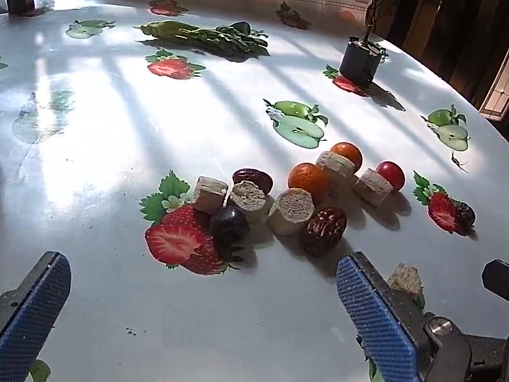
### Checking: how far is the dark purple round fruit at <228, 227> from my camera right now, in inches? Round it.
9 inches.

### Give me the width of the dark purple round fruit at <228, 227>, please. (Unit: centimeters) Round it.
3 centimeters.

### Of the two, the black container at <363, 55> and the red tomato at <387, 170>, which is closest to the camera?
The red tomato.

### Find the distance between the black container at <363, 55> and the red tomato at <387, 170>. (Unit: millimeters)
249 millimeters.

